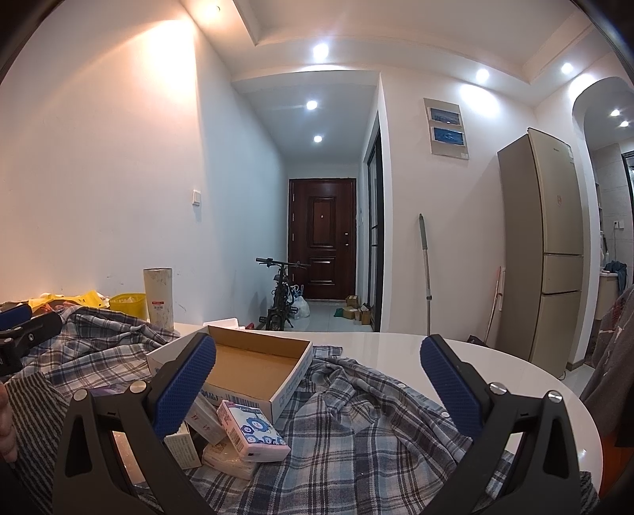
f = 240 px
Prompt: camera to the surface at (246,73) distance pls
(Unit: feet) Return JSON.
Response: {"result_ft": 5.1}

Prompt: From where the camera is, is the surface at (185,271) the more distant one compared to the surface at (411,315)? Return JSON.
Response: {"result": false}

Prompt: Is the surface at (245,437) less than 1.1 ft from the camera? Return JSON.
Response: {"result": true}

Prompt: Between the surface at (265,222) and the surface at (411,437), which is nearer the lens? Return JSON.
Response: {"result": "surface at (411,437)"}

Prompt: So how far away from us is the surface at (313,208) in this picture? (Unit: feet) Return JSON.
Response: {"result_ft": 14.0}

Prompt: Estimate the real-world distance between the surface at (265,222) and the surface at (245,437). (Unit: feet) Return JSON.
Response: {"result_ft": 9.8}

